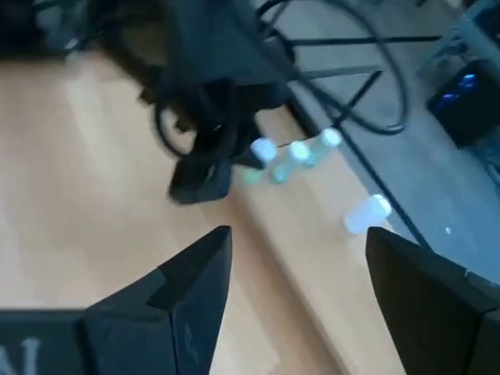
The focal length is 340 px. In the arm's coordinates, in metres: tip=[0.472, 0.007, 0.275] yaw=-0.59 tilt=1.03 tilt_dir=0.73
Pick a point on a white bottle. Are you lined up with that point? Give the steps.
White bottle: pixel (372, 213)
Going straight down, the gripper lands at: (163, 362)
Offset right in the picture ≈ 0.211 m
Offset up in the picture ≈ 0.168 m
Picture right, in the arm's axes = (cos(yaw), sin(yaw)) = (cos(-0.59), sin(-0.59)) = (0.831, -0.556)
Picture up, in the arm's axes = (-sin(yaw), cos(yaw)) = (0.556, 0.831)
Move = offset right × picture right + offset up × picture up = 0.211 × (0.831, -0.556) + 0.168 × (0.556, 0.831) = (0.269, 0.022) m
Goal = tip + move = (0.472, 0.007) + (0.269, 0.022) = (0.741, 0.029) m
Length of the move = √(0.269² + 0.022²) = 0.270 m
Lined up (within 0.02 m)? 0.270 ≥ 0.02, so no
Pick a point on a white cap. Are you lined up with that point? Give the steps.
White cap: pixel (263, 147)
Going straight down, the gripper lands at: (163, 362)
Offset right in the picture ≈ 0.051 m
Offset up in the picture ≈ 0.193 m
Picture right, in the arm's axes = (cos(yaw), sin(yaw)) = (cos(-0.59), sin(-0.59)) = (0.831, -0.556)
Picture up, in the arm's axes = (-sin(yaw), cos(yaw)) = (0.556, 0.831)
Move = offset right × picture right + offset up × picture up = 0.051 × (0.831, -0.556) + 0.193 × (0.556, 0.831) = (0.150, 0.132) m
Goal = tip + move = (0.472, 0.007) + (0.150, 0.132) = (0.622, 0.139) m
Length of the move = √(0.150² + 0.132²) = 0.200 m
Lined up (within 0.02 m)? 0.200 ≥ 0.02, so no
